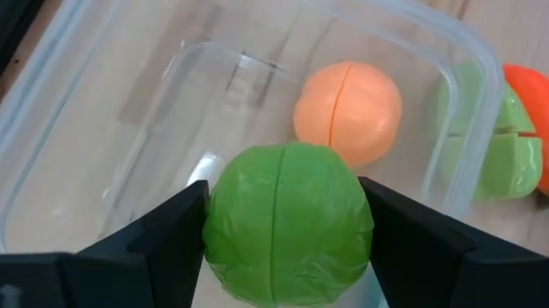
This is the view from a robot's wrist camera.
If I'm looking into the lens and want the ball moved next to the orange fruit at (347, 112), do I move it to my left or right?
left
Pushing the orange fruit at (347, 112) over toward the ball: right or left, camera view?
left
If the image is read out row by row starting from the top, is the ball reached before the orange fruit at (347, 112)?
no
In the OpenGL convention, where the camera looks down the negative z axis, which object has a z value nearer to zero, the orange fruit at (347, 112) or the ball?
the ball
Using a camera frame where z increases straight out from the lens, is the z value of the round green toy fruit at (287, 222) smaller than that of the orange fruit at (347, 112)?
yes
